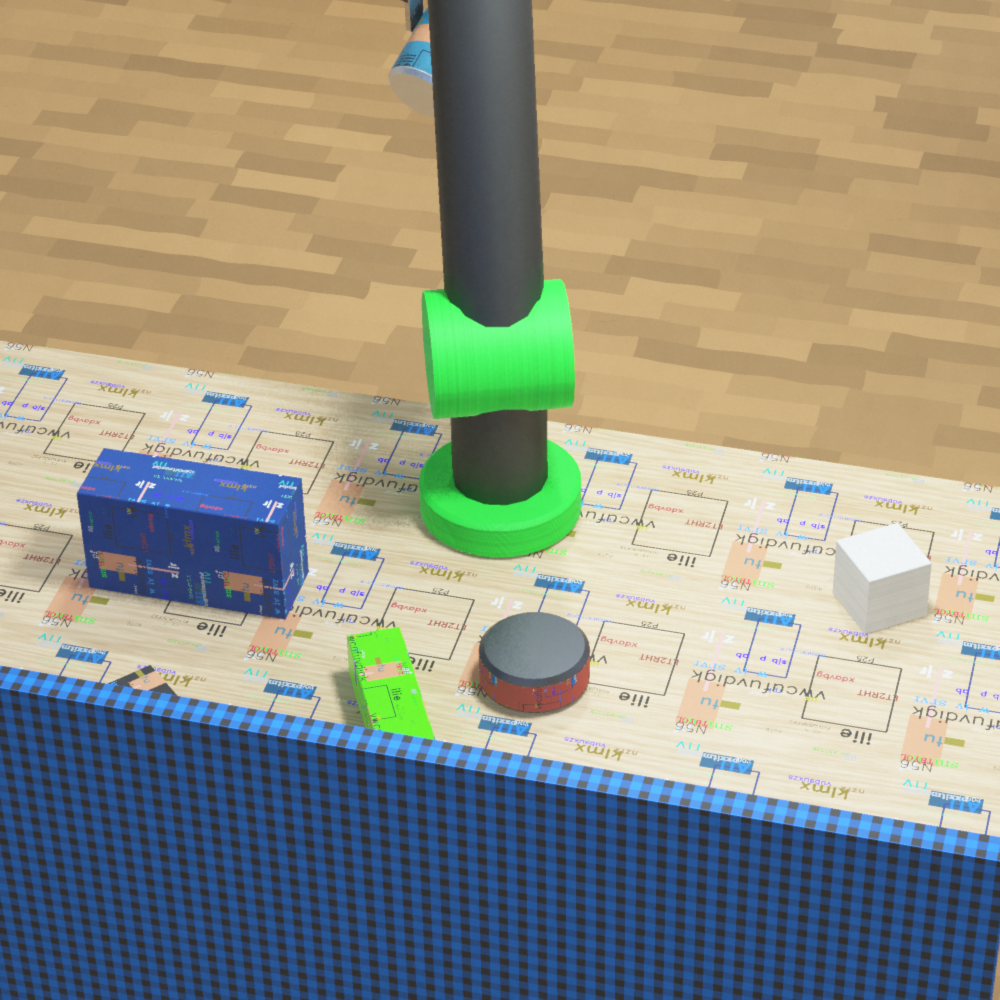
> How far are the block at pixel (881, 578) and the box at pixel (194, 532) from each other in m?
Approximately 0.53 m.
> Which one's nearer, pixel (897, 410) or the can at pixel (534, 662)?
The closer one is the can at pixel (534, 662).
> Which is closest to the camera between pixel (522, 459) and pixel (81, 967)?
The closer one is pixel (81, 967).
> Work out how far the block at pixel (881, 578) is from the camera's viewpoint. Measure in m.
Approximately 2.26 m.
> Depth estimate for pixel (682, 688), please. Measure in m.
It's roughly 2.24 m from the lens.
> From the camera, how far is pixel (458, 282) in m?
Maybe 2.26 m.
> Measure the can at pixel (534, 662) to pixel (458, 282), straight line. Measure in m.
About 0.30 m apart.
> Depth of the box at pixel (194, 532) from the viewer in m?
It's about 2.28 m away.
